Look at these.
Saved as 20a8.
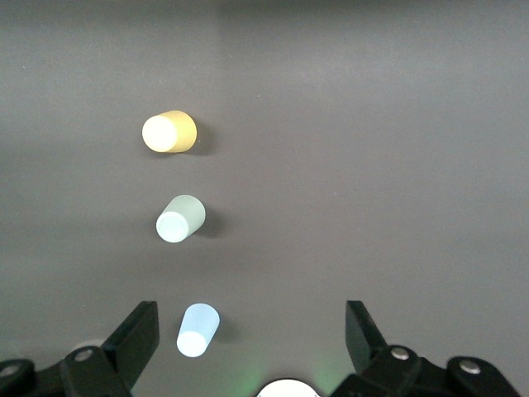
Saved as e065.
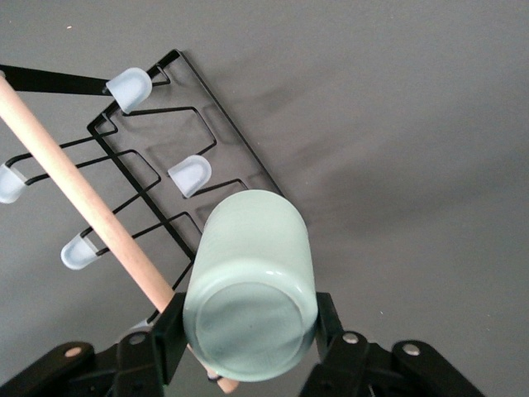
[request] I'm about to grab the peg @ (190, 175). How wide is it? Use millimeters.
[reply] 25
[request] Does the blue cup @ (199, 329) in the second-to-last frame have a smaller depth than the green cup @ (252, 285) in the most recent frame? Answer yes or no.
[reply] No
